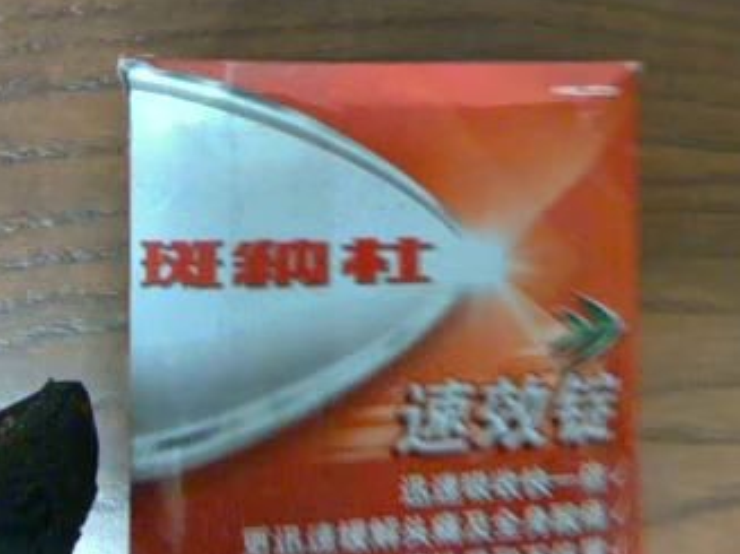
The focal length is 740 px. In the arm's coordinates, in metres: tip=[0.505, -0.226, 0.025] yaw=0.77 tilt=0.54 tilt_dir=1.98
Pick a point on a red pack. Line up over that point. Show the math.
Red pack: pixel (383, 220)
Where the gripper would land: (453, 449)
Gap right in the picture ≈ -0.010 m
Gap up in the picture ≈ 0.030 m
Picture right, in the arm's axes = (cos(yaw), sin(yaw)) = (cos(0.77), sin(0.77)) = (0.718, 0.696)
Picture up, in the arm's axes = (-sin(yaw), cos(yaw)) = (-0.696, 0.718)
Move = gap right * picture right + gap up * picture up = -0.010 * (0.718, 0.696) + 0.030 * (-0.696, 0.718) = (-0.028, 0.015) m
Target = tip + move = (0.505, -0.226) + (-0.028, 0.015) = (0.477, -0.211) m
Distance to move = sqrt((-0.028)^2 + 0.015^2) = 0.032 m
Already lined up (within 0.02 m)? 0.032 >= 0.02, so no
